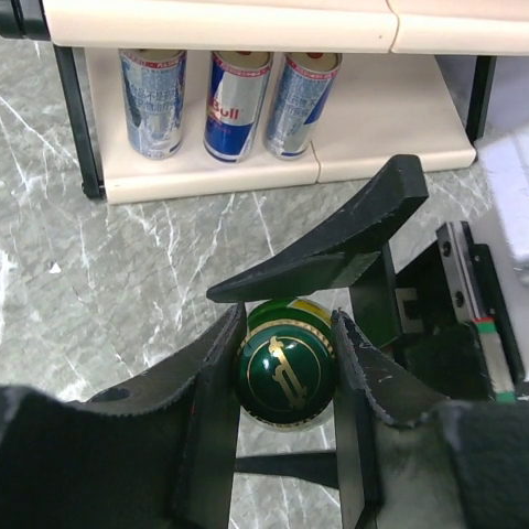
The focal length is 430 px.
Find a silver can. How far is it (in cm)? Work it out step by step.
Pixel: (152, 72)
Edge pixels: (125, 104), (182, 104)
Size in the image = 182 − 125 = 57 px
Physical size ≈ 4.9 cm
Distance = focal length × physical size / size in the image = 430 × 4.9 / 57 = 37.0 cm
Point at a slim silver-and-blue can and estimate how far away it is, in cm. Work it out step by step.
Pixel: (309, 74)
Edge pixels: (274, 96), (322, 109)
Size in the image = √((322 − 274)² + (109 − 96)²) = 50 px
Physical size ≈ 4.7 cm
Distance = focal length × physical size / size in the image = 430 × 4.7 / 50 = 40.4 cm
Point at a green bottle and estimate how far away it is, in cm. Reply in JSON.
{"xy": [284, 375], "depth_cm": 8.8}
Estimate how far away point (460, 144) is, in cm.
57.7
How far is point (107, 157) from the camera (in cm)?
42.8
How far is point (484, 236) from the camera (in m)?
0.157
